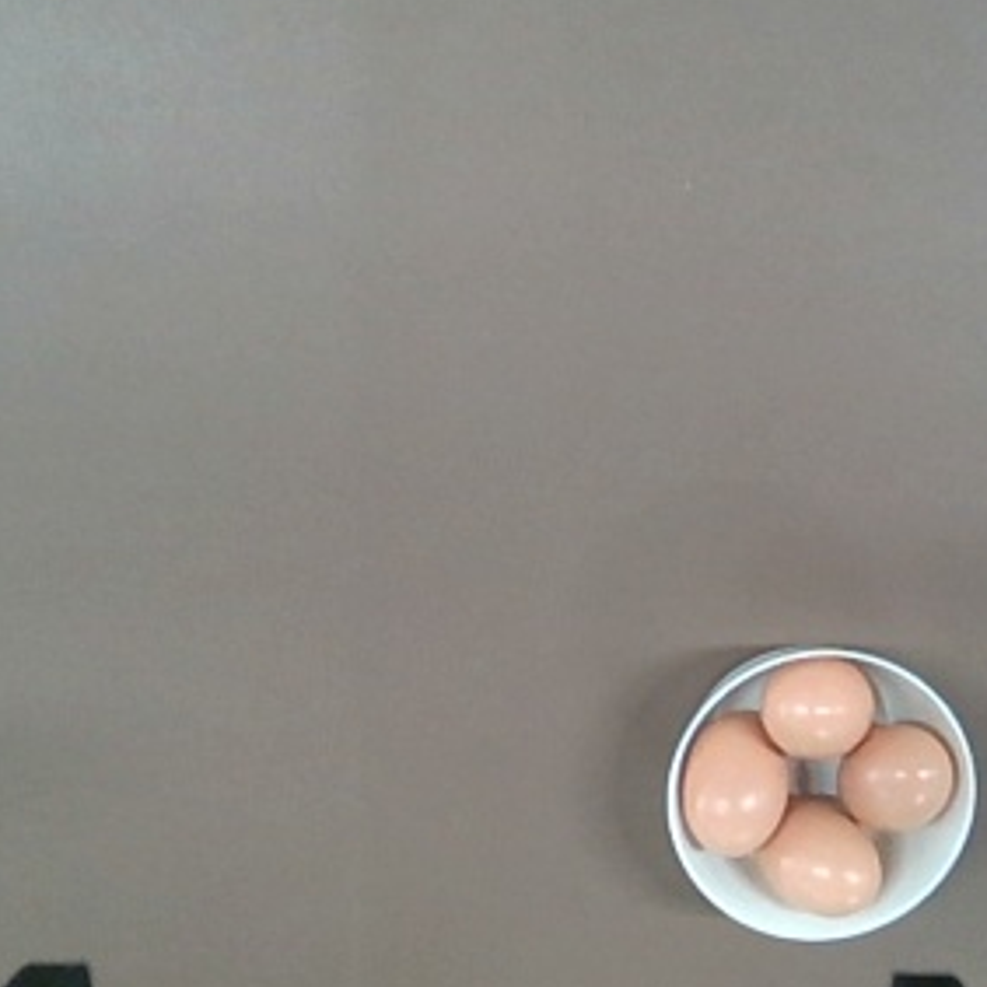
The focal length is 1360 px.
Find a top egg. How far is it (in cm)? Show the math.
Pixel: (820, 694)
Opposite edges: (764, 708), (873, 708)
Size in the image = 873 - 764 = 109 px
Actual size ≈ 4.1 cm
Depth = focal length × actual size / size in the image = 1360 × 4.1 / 109 = 51.2 cm
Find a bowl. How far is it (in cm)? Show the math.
Pixel: (915, 862)
Opposite edges: (666, 794), (974, 794)
Size in the image = 974 - 666 = 308 px
Actual size ≈ 12.0 cm
Depth = focal length × actual size / size in the image = 1360 × 12.0 / 308 = 53.0 cm
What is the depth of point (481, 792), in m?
0.56
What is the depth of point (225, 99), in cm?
51.2
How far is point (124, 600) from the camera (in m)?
0.55
